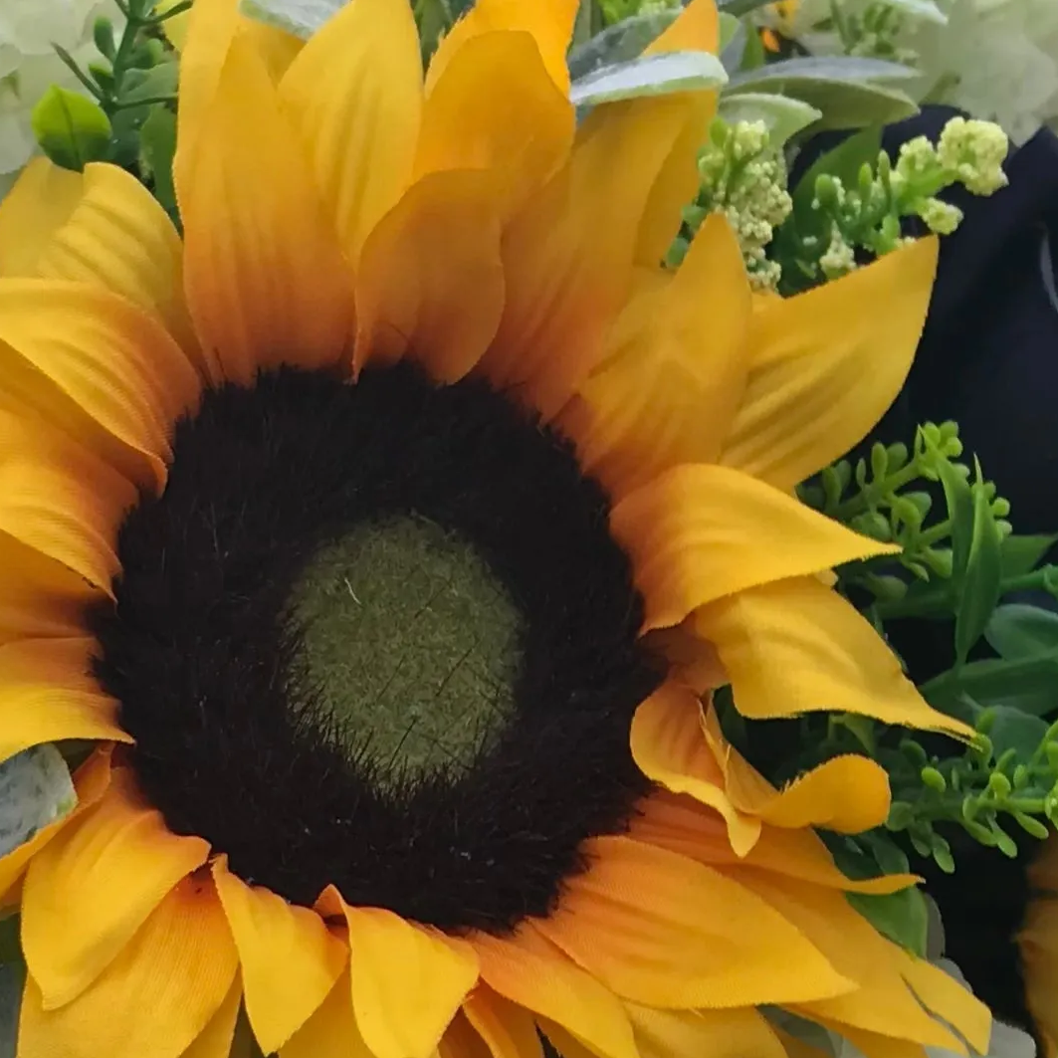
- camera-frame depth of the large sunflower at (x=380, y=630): 13 inches.
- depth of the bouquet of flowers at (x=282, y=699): 13 inches.
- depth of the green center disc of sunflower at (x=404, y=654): 13 inches.
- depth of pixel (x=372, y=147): 13 inches.
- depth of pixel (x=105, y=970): 12 inches.
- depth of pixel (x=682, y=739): 13 inches.
